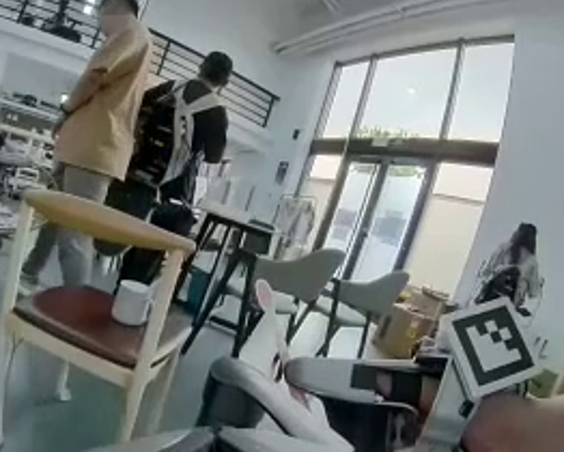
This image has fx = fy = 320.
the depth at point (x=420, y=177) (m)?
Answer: 4.641
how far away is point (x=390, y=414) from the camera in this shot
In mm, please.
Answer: 230
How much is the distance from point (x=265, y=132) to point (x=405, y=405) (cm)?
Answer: 650.7
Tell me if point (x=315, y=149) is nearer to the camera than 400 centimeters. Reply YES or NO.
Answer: NO
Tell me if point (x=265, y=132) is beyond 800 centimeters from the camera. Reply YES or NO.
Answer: NO
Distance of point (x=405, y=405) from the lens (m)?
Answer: 0.225
